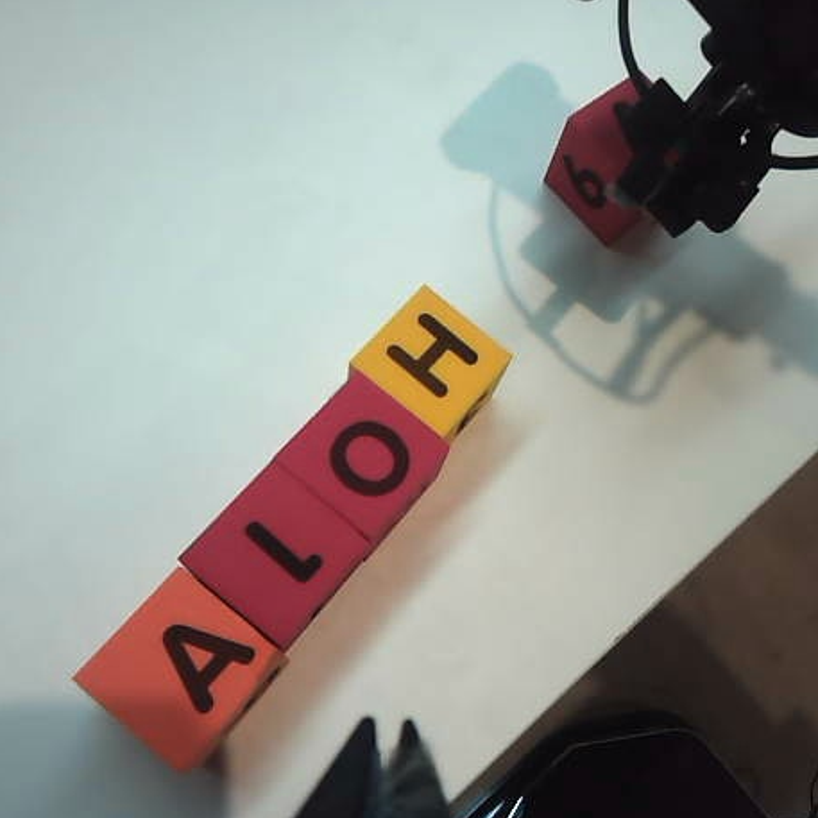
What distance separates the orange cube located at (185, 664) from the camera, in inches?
around 11.3 in

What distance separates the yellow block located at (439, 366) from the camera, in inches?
around 13.4 in

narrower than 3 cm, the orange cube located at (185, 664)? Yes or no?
no

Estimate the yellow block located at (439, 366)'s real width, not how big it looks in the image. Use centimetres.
around 5.2 cm

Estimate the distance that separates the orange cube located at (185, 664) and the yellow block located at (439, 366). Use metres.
around 0.150 m

